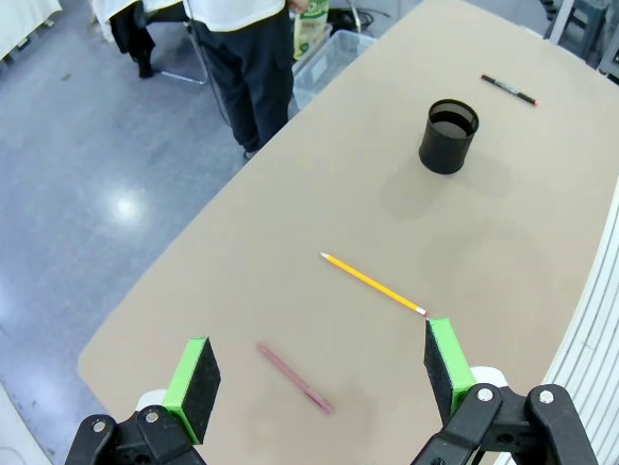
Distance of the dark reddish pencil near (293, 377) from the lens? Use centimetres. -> 51 cm or so.
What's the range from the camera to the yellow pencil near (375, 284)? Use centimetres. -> It's about 56 cm away.
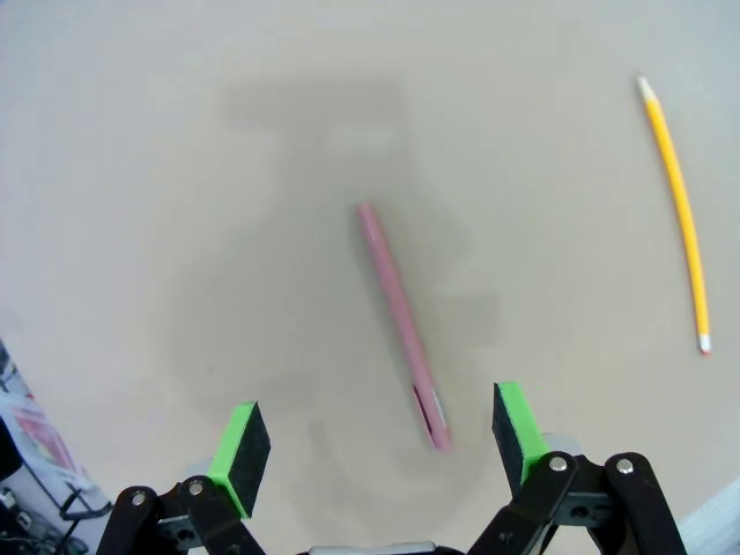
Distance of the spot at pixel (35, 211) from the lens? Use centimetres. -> 18 cm or so.
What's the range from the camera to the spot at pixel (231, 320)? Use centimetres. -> It's about 20 cm away.
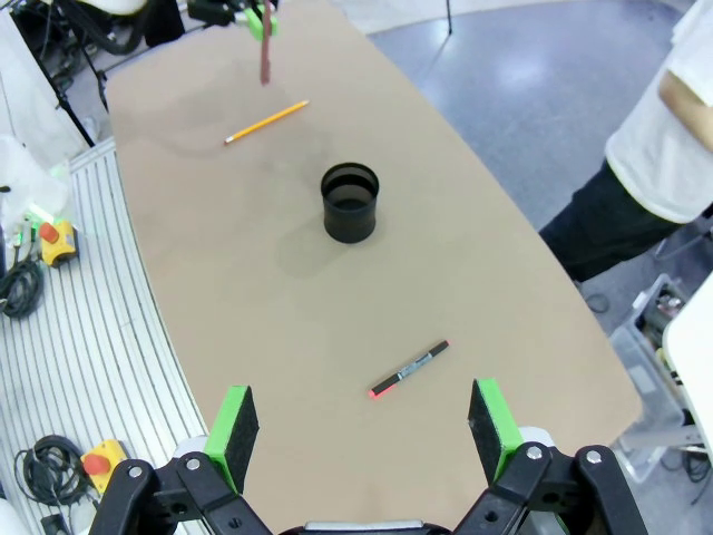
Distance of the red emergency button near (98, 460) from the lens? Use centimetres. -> 53 cm or so.
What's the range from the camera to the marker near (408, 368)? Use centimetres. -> It's about 55 cm away.
